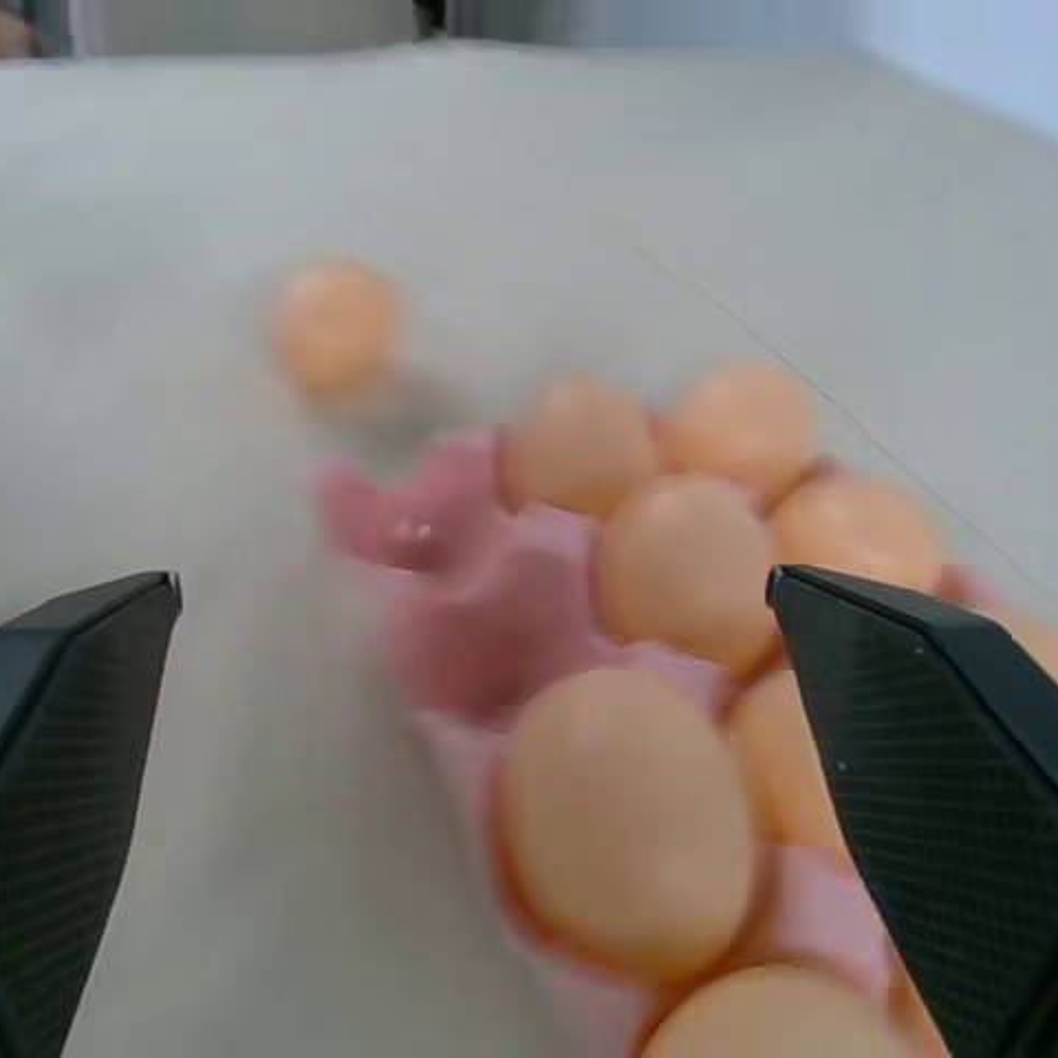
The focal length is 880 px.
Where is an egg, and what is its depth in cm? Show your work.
Position in the image: (627, 814)
Endpoints: (584, 672), (666, 979)
Size in pixels = √((666 - 584)² + (979 - 672)²) = 318 px
Actual size ≈ 4.9 cm
Depth = focal length × actual size / size in pixels = 880 × 4.9 / 318 = 13.6 cm
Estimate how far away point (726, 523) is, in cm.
18.3
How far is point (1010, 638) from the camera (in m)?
0.073
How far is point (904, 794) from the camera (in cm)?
7.6
